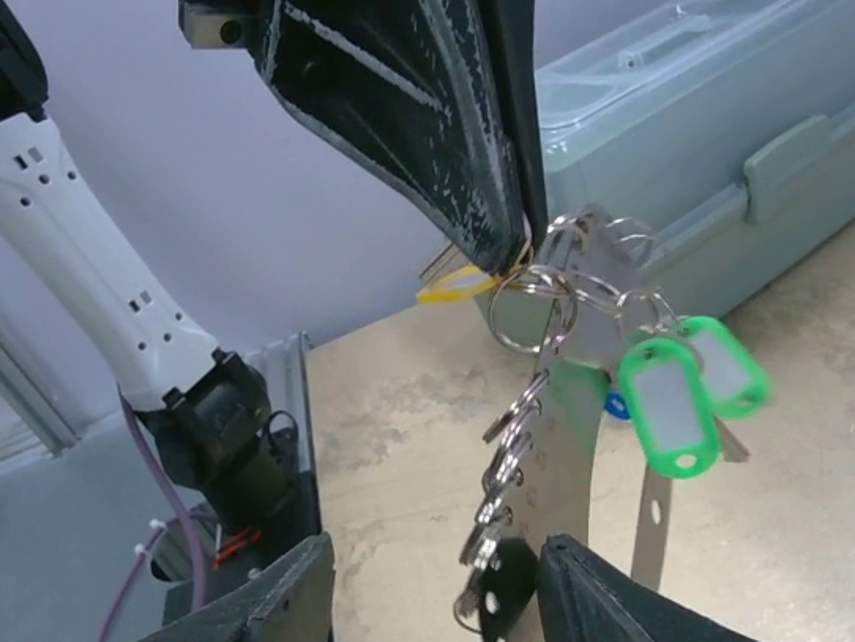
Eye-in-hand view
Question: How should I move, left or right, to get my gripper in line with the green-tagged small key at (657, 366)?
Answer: Going by the photo, right.

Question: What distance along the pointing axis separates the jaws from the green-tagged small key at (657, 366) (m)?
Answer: Something like 0.048 m.

